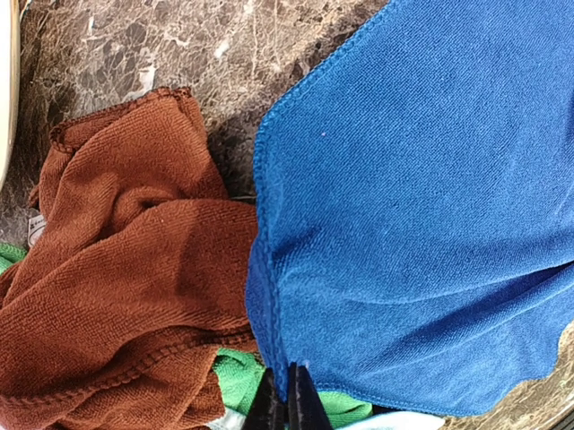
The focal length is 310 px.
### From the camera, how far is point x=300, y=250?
About 132 millimeters

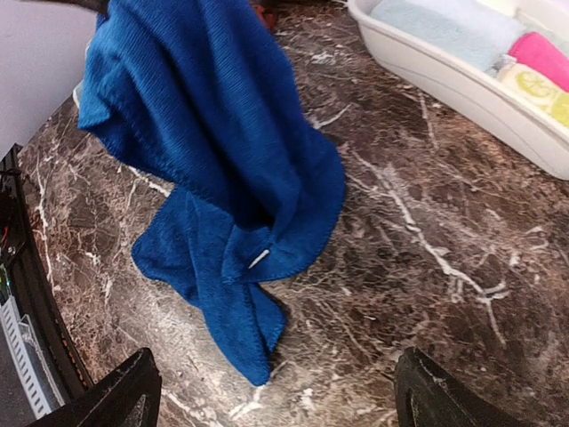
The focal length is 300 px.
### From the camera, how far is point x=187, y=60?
About 108 millimeters

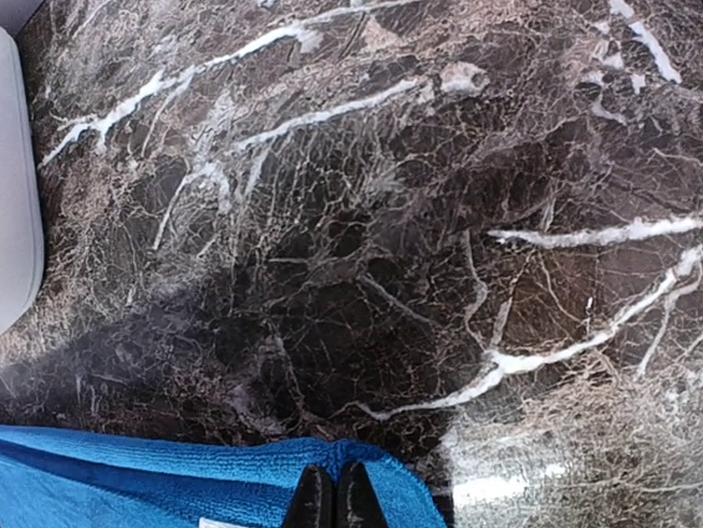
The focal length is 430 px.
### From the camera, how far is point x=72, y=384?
About 241 millimeters

